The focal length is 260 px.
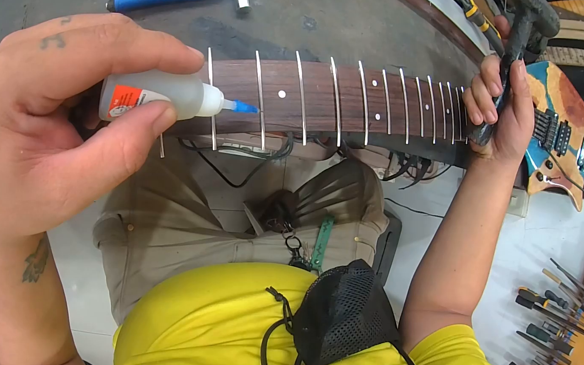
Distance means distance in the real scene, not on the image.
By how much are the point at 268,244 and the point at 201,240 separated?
0.380 feet

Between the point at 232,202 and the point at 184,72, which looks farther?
the point at 232,202

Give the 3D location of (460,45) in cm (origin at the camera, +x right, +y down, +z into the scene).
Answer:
(25.7, -20.4, 29.1)

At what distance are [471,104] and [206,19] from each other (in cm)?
26.5

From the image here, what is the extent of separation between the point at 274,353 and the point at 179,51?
9.74 inches

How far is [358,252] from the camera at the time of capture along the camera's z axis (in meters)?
0.485

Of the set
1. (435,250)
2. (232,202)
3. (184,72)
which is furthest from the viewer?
(232,202)

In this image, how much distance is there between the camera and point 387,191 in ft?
2.995

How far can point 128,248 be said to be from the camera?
311mm

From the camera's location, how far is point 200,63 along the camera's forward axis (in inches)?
4.11

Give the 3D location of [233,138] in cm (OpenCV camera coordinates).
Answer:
(-12.0, -9.3, 53.3)

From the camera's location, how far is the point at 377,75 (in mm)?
202

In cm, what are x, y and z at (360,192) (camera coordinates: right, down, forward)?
(14.4, 1.9, 53.2)

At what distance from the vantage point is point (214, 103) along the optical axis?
126mm

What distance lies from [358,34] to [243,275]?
30.2 centimetres

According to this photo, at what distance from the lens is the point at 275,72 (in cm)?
16.8

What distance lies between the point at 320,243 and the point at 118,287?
0.349 m

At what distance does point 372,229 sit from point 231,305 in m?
0.354

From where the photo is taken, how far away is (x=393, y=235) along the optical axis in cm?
95.0

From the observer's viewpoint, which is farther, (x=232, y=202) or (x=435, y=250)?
(x=232, y=202)

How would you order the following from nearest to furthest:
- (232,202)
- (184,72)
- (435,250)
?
1. (184,72)
2. (435,250)
3. (232,202)

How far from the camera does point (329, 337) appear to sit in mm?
190
